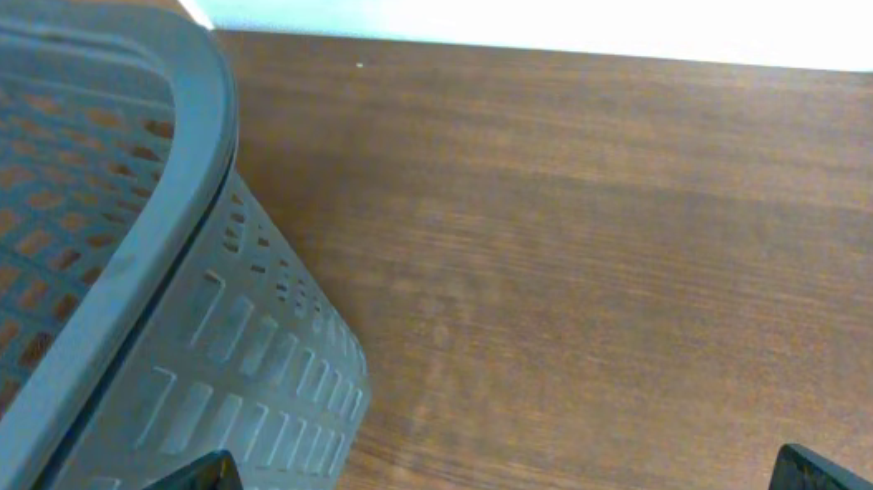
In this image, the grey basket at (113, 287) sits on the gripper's left.
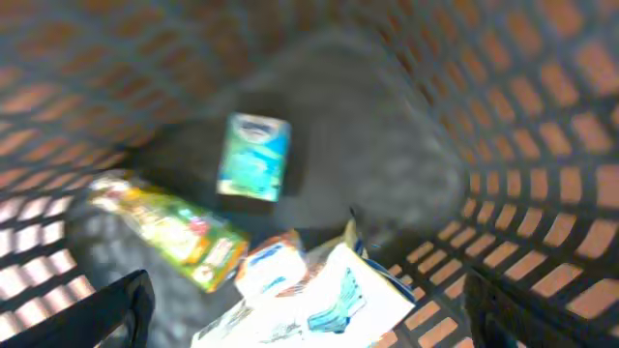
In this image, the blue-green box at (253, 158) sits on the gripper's left.
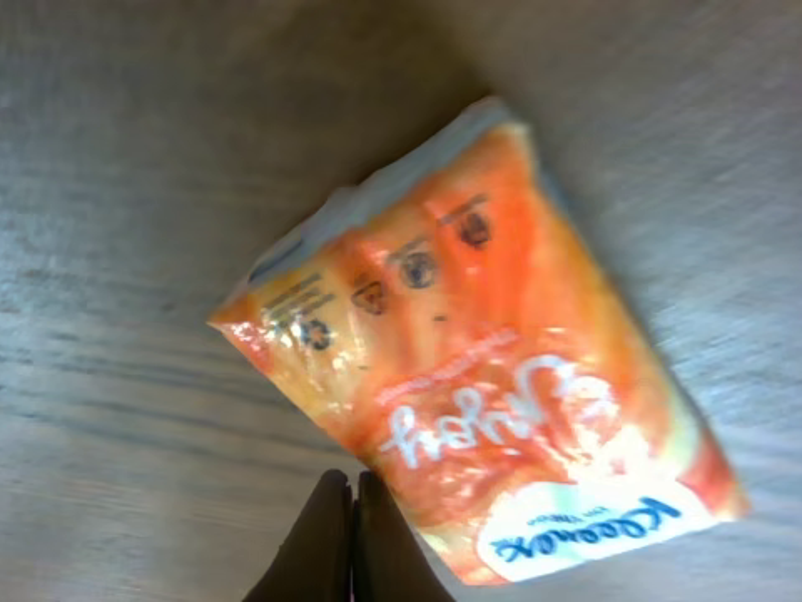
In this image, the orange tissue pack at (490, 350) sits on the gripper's right.
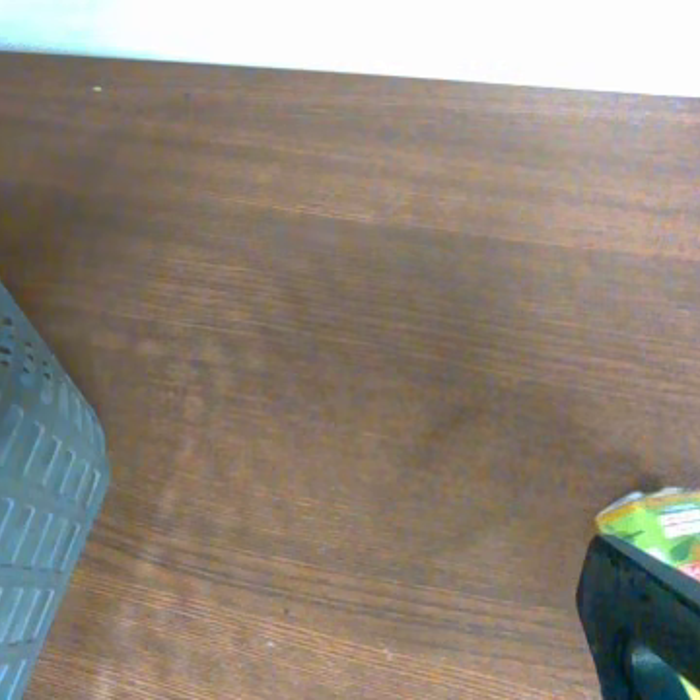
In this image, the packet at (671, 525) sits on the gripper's right.
